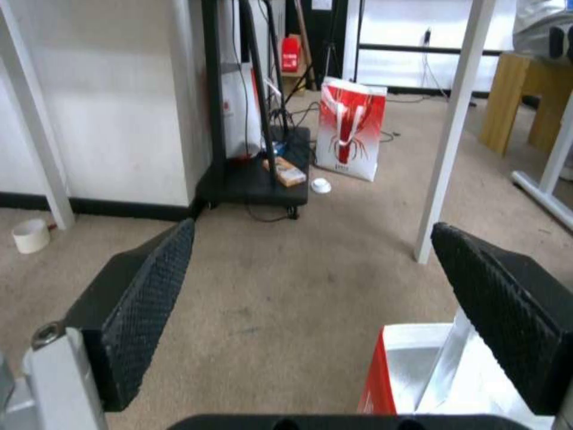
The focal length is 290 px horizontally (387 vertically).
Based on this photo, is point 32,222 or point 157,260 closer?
point 157,260

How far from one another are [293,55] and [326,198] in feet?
4.778

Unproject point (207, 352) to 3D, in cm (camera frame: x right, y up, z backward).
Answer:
(-18.0, -23.3, -65.8)

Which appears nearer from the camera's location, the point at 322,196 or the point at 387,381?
the point at 387,381

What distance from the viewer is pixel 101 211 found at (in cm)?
104.5

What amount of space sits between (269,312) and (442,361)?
48.1 cm

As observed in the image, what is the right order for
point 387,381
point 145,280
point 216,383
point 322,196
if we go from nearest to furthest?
point 145,280
point 387,381
point 216,383
point 322,196

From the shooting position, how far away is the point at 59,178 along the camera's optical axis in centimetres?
96.2

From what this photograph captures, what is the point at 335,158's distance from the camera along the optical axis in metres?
1.345

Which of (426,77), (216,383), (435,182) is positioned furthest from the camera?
(426,77)

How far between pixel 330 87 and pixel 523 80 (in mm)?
1071

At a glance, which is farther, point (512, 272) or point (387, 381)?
point (387, 381)

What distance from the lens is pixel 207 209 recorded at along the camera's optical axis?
3.619 ft

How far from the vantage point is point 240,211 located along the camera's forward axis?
43.21 inches

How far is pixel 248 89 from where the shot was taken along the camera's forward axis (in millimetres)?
1088

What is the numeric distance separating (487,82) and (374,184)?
2.130 m

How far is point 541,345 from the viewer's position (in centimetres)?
7.1

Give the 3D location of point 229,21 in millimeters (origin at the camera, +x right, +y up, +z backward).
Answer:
(-209, 535, -1058)

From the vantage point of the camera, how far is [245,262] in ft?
2.928

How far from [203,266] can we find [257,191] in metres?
0.297

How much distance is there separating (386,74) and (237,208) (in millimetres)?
2142

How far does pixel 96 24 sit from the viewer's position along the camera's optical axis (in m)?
0.814

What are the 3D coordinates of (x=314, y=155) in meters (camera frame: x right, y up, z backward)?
(0.135, 0.215, -1.386)
